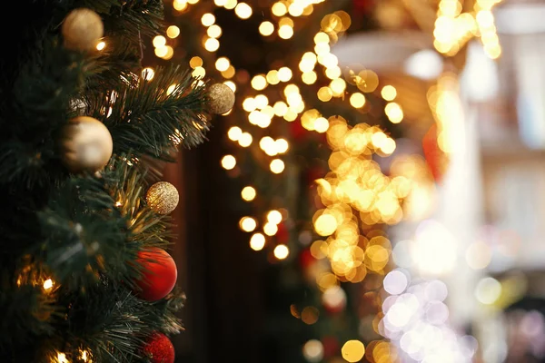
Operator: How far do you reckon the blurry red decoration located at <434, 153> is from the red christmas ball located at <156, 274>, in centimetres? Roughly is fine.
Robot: 216
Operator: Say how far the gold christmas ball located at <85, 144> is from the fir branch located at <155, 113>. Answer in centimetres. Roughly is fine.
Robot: 18
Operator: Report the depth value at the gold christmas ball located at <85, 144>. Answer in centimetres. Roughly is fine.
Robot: 101
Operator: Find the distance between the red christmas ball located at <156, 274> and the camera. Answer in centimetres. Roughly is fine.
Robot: 116
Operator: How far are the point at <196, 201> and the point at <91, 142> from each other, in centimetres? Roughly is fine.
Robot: 177
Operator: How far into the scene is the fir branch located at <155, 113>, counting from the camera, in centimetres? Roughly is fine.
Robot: 117
